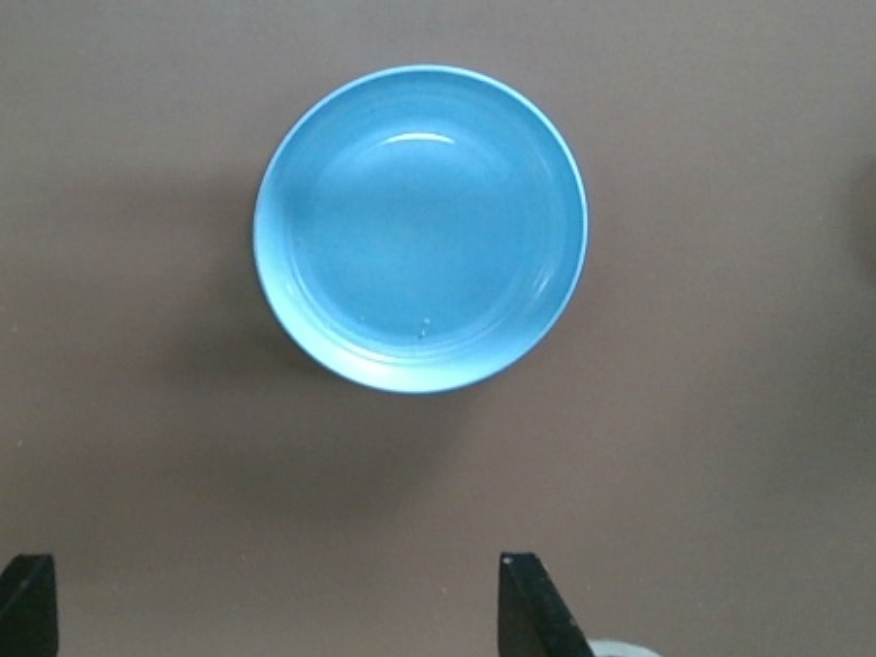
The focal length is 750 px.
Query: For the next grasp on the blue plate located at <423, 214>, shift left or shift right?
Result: right
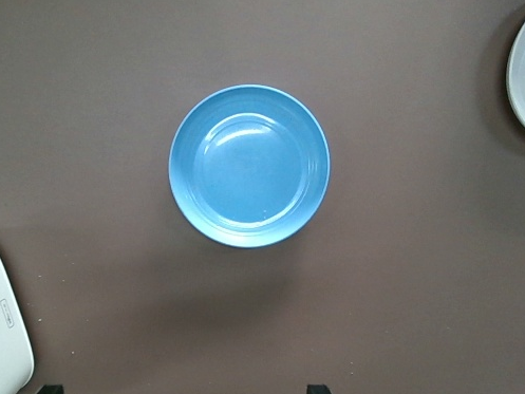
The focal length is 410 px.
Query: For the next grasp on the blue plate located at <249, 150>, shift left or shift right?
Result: right
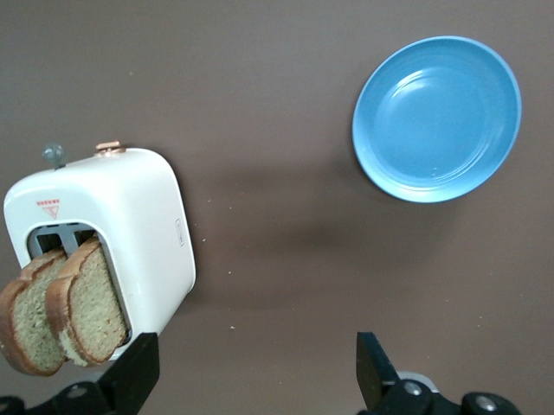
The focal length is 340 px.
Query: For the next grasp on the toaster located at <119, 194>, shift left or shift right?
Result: left
